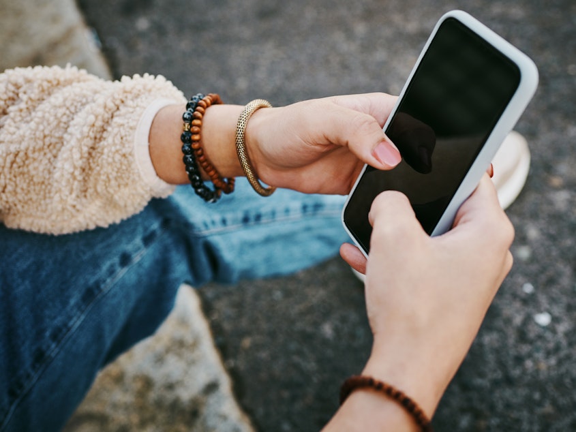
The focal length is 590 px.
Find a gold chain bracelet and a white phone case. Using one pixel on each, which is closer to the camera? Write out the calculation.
Gold chain bracelet: at (243, 146), depth ≈ 39.9 cm
White phone case: at (499, 127), depth ≈ 31.8 cm
Depths: 31.8 < 39.9
Closer: white phone case
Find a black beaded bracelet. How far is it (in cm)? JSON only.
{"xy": [191, 156], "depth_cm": 39.8}
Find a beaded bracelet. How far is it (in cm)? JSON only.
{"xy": [198, 150], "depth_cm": 40.1}
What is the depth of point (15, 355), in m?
0.372
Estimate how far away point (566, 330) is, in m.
0.519
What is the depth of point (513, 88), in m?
0.308
